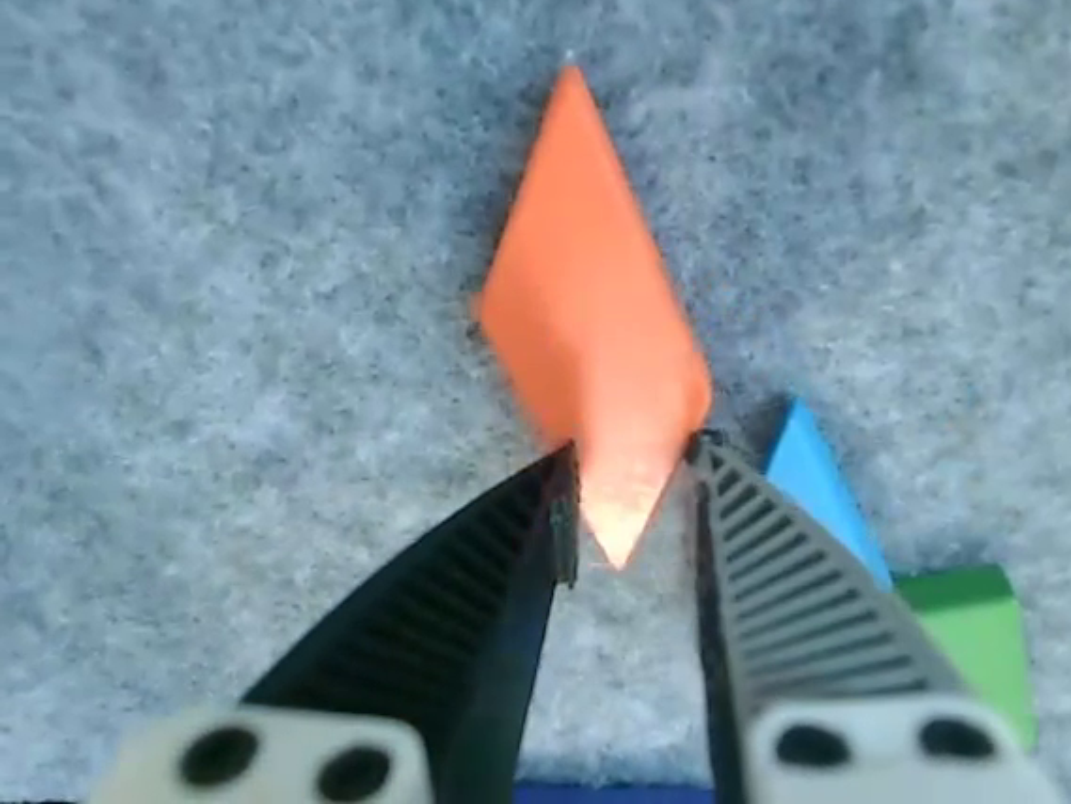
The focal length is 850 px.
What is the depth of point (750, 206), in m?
0.111
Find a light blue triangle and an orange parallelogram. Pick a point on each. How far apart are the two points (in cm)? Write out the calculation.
Light blue triangle: at (819, 486), depth ≈ 12.0 cm
Orange parallelogram: at (588, 334), depth ≈ 11.4 cm
Gap in the image plane ≈ 3.9 cm
Depth gap = 12.0 - 11.4 = 0.6 cm
Distance = sqrt(gap in the image plane^2 + depth gap^2) = sqrt(3.9^2 + 0.6^2) = 3.9 cm
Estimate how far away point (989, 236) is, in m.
0.111
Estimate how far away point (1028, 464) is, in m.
0.125
